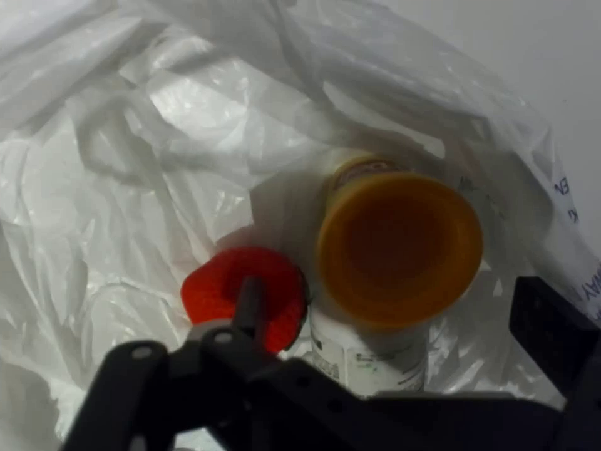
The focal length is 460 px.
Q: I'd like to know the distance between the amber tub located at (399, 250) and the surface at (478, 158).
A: 0.039 m
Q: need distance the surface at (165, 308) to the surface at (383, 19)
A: 0.147 m
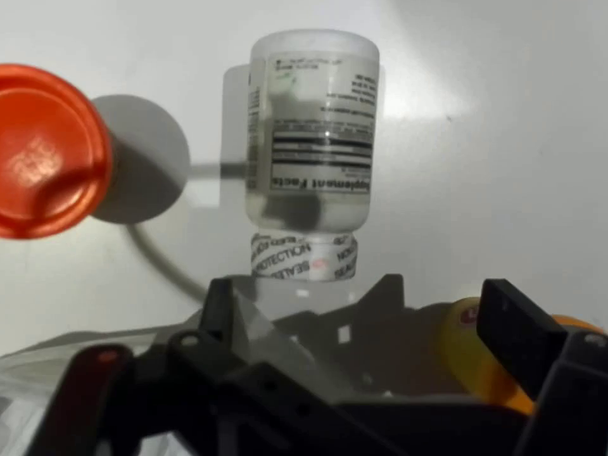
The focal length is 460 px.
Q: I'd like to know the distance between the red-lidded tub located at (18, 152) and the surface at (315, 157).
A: 0.092 m
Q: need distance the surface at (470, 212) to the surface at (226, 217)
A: 0.108 m
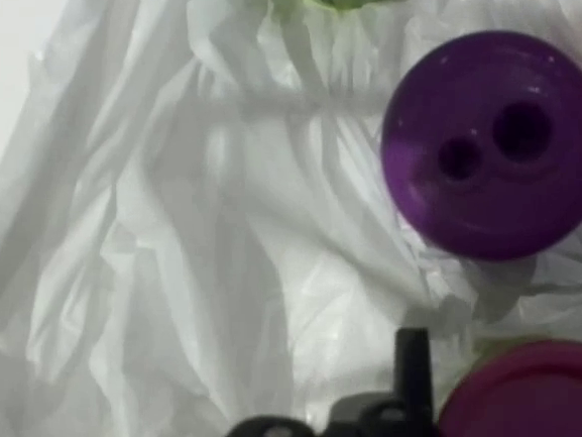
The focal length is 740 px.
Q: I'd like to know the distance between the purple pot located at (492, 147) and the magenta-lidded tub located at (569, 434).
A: 0.057 m
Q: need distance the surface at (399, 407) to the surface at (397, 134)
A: 0.053 m
